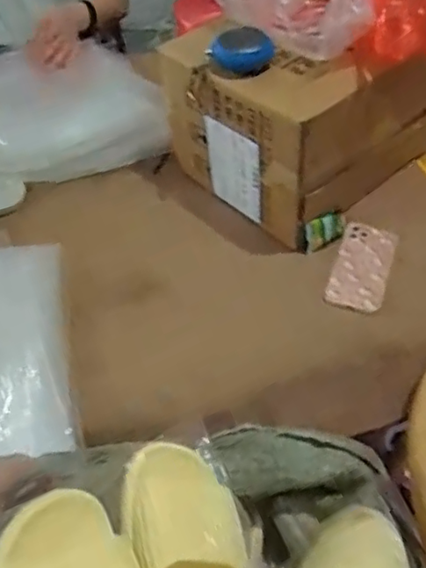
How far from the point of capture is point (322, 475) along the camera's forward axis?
64.8 centimetres

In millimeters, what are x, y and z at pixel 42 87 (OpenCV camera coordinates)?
(-370, -428, 1238)

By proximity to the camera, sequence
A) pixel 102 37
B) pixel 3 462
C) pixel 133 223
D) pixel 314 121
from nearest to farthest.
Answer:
pixel 3 462 → pixel 314 121 → pixel 133 223 → pixel 102 37

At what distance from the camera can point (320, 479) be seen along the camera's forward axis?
649mm

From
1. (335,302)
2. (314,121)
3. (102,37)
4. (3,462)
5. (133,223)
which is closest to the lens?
(3,462)

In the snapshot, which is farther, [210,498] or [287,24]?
[287,24]

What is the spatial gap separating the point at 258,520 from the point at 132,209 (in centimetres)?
50.0

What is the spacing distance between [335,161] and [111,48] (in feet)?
2.291

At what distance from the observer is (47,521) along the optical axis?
431mm

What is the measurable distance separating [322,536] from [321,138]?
1.498ft

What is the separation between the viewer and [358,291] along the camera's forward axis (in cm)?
79.1

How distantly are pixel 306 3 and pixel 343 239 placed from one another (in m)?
0.338

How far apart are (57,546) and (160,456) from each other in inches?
4.97

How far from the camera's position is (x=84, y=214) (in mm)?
927

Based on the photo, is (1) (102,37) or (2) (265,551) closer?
(2) (265,551)

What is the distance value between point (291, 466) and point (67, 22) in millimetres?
1000

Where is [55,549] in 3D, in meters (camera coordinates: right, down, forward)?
(-0.109, 0.185, 0.418)

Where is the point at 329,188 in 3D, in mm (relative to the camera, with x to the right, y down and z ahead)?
(162, -133, 781)

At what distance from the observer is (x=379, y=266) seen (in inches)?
32.45

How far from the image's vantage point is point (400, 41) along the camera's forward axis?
64.1cm

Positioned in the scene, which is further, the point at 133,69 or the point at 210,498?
the point at 133,69

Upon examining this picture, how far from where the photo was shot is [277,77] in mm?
740

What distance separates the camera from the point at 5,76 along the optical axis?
3.924 feet
